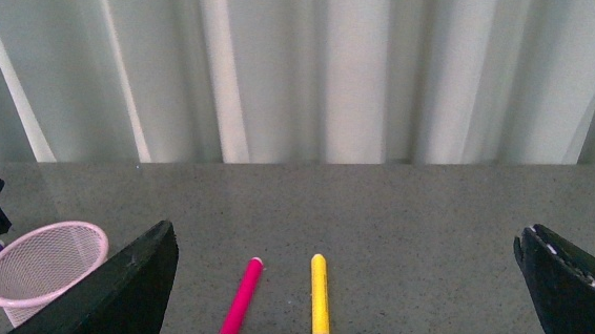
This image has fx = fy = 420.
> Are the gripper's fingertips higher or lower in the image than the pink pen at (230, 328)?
higher
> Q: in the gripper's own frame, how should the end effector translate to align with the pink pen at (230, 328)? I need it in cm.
left: 7.9, then down: 27.3
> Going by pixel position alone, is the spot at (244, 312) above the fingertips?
no
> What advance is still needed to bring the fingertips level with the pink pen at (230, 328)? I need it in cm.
17.1
